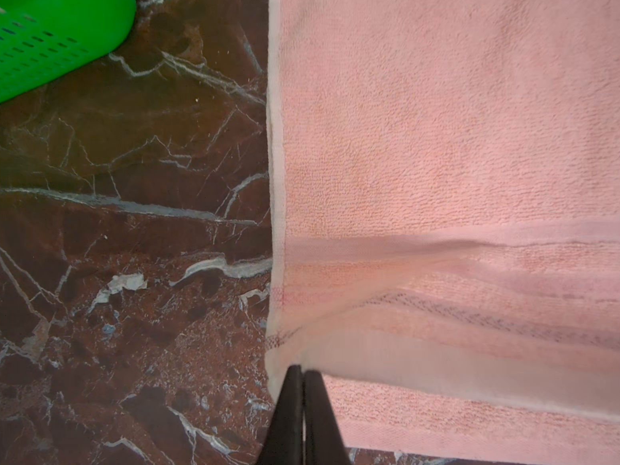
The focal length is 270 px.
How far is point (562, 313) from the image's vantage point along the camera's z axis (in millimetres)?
155

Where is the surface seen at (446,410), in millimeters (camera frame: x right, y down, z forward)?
(85, 103, 169)

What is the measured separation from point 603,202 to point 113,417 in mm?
347

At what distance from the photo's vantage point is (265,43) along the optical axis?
0.181 meters

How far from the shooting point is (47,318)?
210mm

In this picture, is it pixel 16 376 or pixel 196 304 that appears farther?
pixel 16 376

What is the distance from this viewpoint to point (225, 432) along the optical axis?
0.193m

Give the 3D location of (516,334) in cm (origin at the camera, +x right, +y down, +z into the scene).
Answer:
(12.0, 5.5, 15.9)

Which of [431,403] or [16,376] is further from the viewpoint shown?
[16,376]

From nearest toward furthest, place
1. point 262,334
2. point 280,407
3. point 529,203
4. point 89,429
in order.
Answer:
point 280,407, point 529,203, point 262,334, point 89,429

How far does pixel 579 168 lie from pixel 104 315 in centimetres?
32.2

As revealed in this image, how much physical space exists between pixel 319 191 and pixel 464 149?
88 millimetres

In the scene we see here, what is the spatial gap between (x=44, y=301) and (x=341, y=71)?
0.904ft

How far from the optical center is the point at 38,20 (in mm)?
142

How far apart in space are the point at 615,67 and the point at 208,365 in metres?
0.297

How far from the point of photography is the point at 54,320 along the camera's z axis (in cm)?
20.9

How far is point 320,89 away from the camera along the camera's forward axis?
170 mm

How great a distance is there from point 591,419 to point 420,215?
143 mm

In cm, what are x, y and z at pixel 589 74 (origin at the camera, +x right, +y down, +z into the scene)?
(15.2, -8.1, 14.7)

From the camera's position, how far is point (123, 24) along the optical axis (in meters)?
0.180

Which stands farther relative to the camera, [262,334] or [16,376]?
[16,376]

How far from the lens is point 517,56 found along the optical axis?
5.99 inches

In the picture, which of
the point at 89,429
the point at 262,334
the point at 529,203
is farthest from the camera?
the point at 89,429
